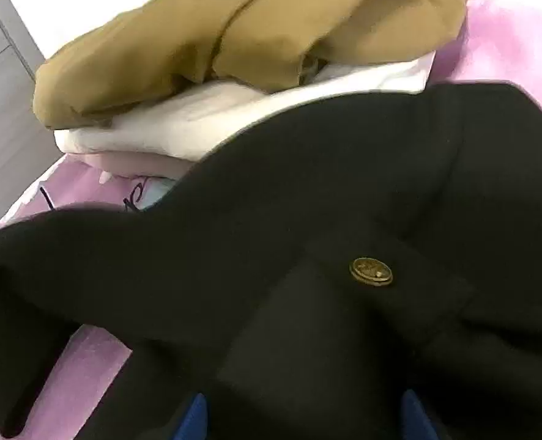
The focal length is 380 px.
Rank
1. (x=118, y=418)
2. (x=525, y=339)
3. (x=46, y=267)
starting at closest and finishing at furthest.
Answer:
(x=525, y=339), (x=118, y=418), (x=46, y=267)

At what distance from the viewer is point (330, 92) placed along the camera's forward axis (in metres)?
0.218

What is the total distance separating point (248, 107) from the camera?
0.736 feet

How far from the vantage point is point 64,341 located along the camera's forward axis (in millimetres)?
205

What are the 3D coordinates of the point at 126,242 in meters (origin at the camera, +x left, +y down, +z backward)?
(0.066, 0.008, -0.165)

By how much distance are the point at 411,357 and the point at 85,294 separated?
0.472 feet

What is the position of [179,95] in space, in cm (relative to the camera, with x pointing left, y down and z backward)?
(6.5, -9.1, -25.4)

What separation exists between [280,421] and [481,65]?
30.1cm

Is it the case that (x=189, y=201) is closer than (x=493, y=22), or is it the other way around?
(x=189, y=201)

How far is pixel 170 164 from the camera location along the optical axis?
268 mm

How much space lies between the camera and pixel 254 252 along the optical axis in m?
0.150

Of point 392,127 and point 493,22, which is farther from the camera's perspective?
point 493,22

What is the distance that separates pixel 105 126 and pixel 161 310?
196mm

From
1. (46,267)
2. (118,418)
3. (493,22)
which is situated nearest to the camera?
(118,418)

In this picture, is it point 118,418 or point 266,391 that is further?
point 118,418

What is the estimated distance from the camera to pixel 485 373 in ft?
0.310

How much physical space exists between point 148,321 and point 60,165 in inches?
13.18

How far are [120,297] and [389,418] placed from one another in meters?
0.122

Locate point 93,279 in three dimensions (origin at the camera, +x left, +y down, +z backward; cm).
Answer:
(8.3, 2.4, -16.2)

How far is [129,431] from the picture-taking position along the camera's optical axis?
12.9cm

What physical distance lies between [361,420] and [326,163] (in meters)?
0.107

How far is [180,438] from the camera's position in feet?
0.274

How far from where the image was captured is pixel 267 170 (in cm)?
16.8
